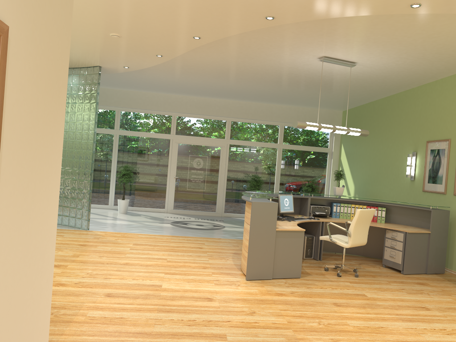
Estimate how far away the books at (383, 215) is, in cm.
730.6
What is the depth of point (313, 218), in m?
7.013
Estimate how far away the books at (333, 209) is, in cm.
757.5
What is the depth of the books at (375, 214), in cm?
739.0
